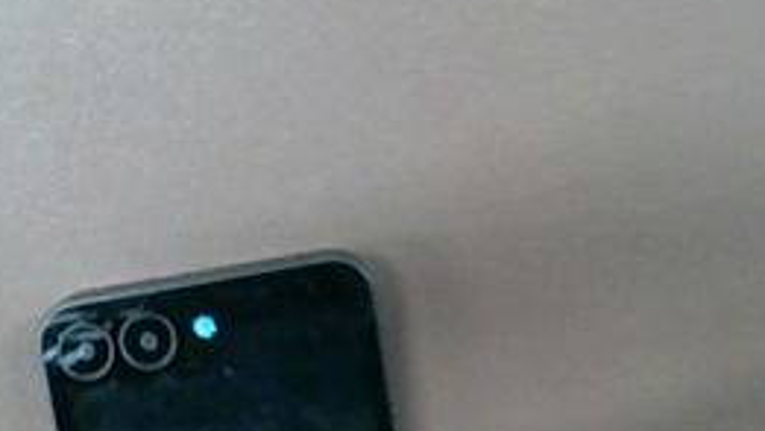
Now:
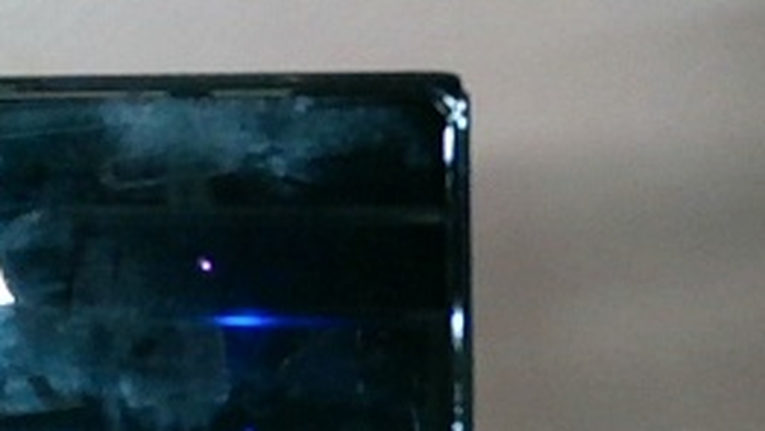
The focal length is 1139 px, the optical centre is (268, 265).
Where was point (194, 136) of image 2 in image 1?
moved
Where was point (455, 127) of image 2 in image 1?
moved
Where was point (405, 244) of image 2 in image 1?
moved
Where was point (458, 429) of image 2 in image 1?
moved
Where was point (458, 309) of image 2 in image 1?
moved
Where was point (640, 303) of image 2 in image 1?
out of view
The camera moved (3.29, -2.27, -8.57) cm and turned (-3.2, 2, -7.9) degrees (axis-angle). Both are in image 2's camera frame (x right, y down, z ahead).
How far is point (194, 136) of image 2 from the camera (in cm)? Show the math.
In image 1: it moved, so can't triangulate
Depth ≈ 14.3 cm
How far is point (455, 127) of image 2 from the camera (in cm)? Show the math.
In image 1: it moved, so can't triangulate
Depth ≈ 14.2 cm
